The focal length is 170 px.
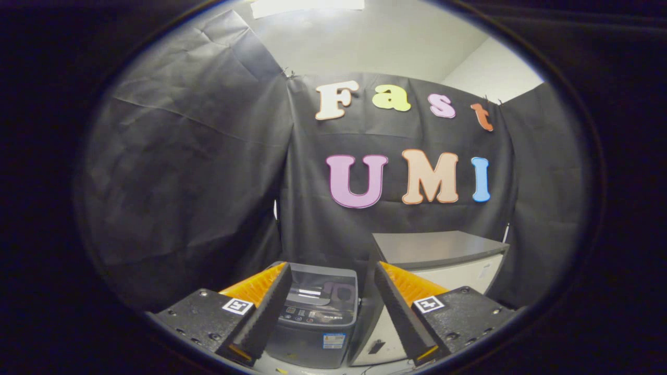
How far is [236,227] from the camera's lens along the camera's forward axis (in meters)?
0.513

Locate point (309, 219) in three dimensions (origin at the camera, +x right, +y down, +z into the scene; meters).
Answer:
(-0.145, 0.142, 0.845)

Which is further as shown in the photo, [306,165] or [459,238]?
[306,165]

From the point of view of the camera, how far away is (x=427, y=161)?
0.734 meters

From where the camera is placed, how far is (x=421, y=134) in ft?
2.484

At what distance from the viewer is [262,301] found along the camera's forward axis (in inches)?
2.91

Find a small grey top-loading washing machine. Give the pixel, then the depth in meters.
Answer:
(316, 317), 0.323 meters

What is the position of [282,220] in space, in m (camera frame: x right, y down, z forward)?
(-0.263, 0.139, 0.768)

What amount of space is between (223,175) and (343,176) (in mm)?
539

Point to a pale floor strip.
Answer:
(323, 369)

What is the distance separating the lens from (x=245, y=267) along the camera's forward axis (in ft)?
1.823

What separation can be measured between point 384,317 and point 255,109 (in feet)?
2.980

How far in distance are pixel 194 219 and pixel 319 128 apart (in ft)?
2.454

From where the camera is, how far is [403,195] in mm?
762

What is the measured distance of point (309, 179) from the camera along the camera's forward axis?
2.826 feet

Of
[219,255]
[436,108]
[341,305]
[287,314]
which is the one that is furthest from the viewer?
[436,108]

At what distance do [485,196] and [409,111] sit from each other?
687mm

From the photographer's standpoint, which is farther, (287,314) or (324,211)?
(324,211)

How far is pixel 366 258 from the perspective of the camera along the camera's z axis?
2.632 ft
